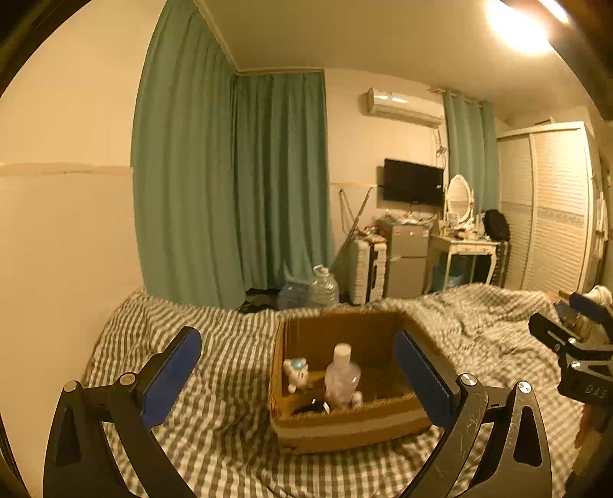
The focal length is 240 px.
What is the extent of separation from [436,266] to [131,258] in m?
2.60

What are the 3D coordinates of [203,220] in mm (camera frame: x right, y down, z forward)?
(-624, -278, 1471)

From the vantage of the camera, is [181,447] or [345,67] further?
[345,67]

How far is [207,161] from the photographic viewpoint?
59.25 inches

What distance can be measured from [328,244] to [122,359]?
6.924 feet

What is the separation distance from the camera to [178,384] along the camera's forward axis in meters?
0.08

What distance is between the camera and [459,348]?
0.49 m

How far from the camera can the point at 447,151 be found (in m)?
2.09

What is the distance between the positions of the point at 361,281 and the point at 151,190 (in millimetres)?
1762

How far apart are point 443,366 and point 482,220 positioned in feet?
10.02

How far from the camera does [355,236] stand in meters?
2.24

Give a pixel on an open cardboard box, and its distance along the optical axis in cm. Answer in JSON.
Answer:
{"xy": [345, 425], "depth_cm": 24.8}

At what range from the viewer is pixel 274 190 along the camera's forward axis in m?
2.25

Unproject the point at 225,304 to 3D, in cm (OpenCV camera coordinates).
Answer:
(-58.7, 34.8, 186.8)

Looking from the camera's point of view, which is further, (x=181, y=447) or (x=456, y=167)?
(x=456, y=167)

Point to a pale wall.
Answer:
(58, 268)

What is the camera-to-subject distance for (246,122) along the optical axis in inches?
82.74

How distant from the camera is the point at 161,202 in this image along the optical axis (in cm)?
100.1

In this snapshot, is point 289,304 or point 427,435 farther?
point 289,304

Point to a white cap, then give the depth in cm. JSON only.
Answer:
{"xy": [343, 352], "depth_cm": 41.8}
